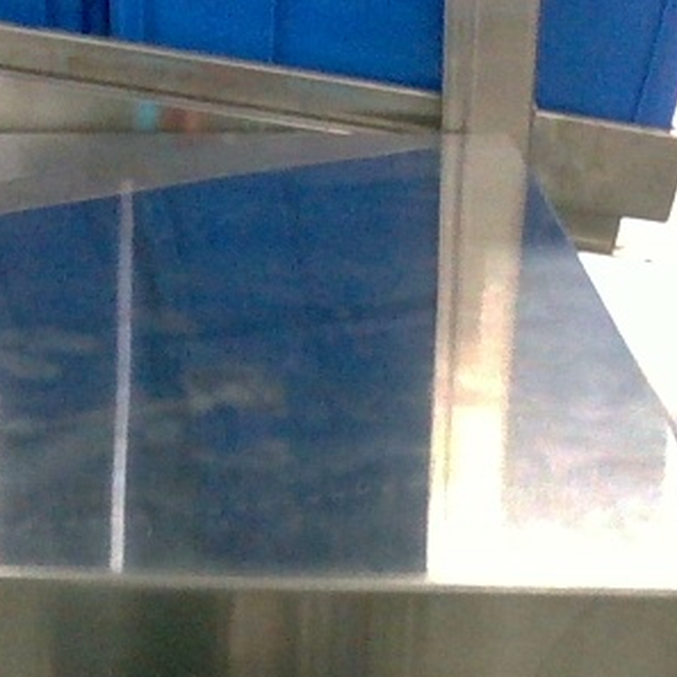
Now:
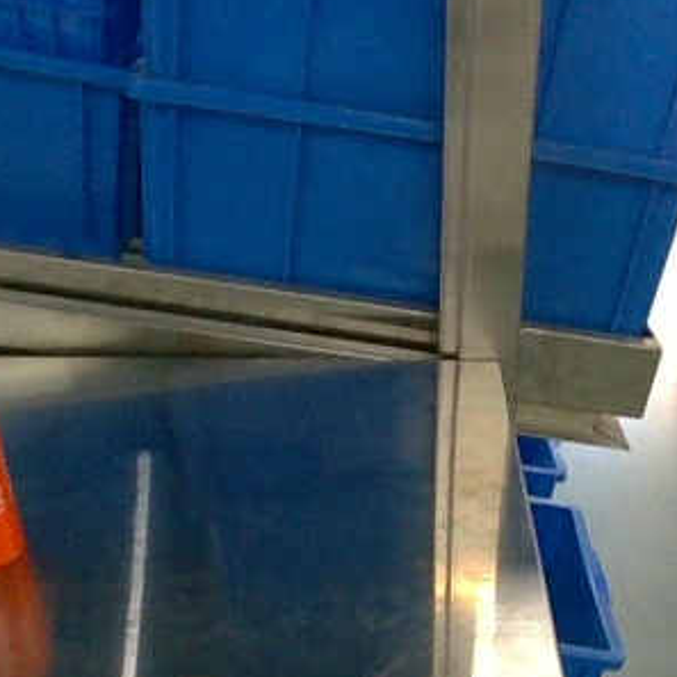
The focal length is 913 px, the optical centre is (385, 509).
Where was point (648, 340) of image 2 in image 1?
[674, 131]
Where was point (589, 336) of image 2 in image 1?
[609, 123]
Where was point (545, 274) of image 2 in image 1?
[561, 54]
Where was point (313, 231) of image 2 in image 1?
[300, 1]
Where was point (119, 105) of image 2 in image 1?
out of view
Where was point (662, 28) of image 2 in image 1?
out of view
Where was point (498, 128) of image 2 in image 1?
out of view
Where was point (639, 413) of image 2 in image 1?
[664, 218]
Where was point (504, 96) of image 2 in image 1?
out of view
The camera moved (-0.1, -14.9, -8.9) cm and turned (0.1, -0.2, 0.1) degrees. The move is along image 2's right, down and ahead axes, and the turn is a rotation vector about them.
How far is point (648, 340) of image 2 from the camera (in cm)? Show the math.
Same point in image 1: (674, 131)
Lens distortion: small
Corrected for the turn = (674, 131) rotated by (-0.1, 0.2, -0.1) degrees = (677, 132)
Disparity in y = 132 - 340 = -208 px
Pixels from centre = 132 - 509 = -377 px
Depth = (focal length * move down - pixels from centre * move ahead) / disparity = (913 * (-14.9) - (-377) * (-8.9)) / (-208) = (-13603.7 - 3355.3) / (-208) = -16959 / (-208) = 81.5 cm
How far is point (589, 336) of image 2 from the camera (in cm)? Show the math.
Same point in image 1: (609, 123)
Lens distortion: small
Corrected for the turn = (609, 123) rotated by (-0.1, 0.2, -0.1) degrees = (612, 124)
Disparity in y = 124 - 336 = -212 px
Pixels from centre = 124 - 509 = -385 px
Depth = (focal length * move down - pixels from centre * move ahead) / disparity = (913 * (-14.9) - (-385) * (-8.9)) / (-212) = (-13603.7 - 3426.5) / (-212) = -17030.2 / (-212) = 80.3 cm
